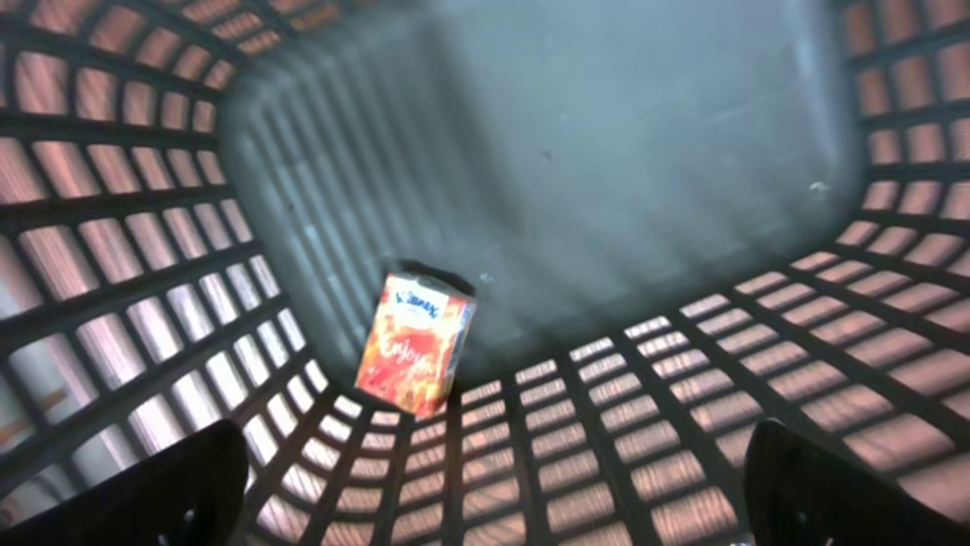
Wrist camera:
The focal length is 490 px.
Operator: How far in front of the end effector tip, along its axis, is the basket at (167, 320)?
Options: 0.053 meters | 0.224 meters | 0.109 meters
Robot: 0.109 meters
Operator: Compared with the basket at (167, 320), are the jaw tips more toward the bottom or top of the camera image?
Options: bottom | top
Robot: bottom
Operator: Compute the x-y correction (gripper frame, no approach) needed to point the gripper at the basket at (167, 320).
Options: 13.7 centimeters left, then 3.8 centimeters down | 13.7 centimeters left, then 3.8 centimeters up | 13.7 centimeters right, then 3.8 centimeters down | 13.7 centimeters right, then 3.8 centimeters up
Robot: 13.7 centimeters left, then 3.8 centimeters down
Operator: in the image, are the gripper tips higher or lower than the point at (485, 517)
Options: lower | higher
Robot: higher
